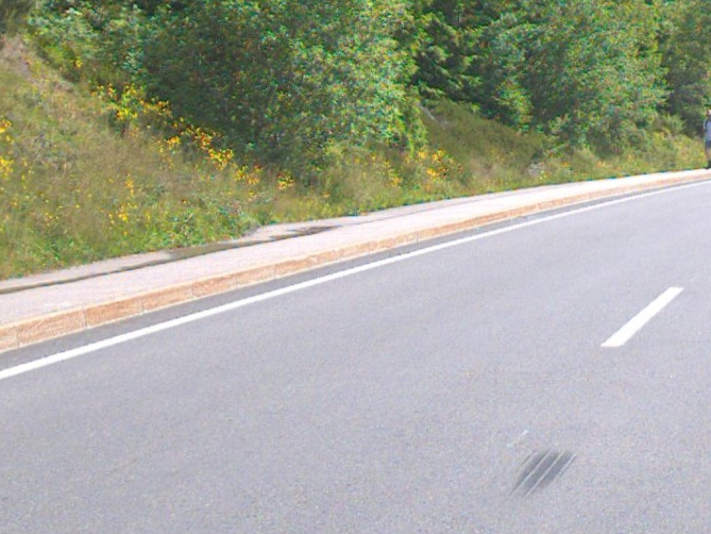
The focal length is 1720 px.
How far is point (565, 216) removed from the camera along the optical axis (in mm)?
26276

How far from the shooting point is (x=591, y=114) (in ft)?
154

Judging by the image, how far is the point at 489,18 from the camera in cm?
4390

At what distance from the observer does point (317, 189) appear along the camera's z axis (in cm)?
2776

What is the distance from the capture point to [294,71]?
27.7 meters

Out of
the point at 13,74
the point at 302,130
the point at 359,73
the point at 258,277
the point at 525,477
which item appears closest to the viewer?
the point at 525,477

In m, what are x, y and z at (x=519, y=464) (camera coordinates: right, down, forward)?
(0.72, 0.83, 7.63)

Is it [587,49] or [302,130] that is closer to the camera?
[302,130]

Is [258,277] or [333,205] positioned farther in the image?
[333,205]

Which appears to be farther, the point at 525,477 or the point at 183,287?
the point at 183,287

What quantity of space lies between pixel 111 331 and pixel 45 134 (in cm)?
923

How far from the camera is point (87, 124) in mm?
23672

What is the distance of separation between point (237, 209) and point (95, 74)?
15.5 feet

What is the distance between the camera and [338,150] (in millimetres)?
30873

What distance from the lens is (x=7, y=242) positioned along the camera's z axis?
17.3 metres

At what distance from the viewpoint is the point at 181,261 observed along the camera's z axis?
18.0m

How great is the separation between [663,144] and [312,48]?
31.4 m

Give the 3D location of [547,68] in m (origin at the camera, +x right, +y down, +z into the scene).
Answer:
(5.33, -5.25, 47.57)

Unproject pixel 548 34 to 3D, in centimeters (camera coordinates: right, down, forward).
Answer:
(516, -592, 4571)

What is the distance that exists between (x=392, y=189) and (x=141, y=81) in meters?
4.97

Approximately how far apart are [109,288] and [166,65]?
16089mm

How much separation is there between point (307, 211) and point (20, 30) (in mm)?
4689

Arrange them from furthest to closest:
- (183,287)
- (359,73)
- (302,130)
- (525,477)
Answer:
(359,73)
(302,130)
(183,287)
(525,477)
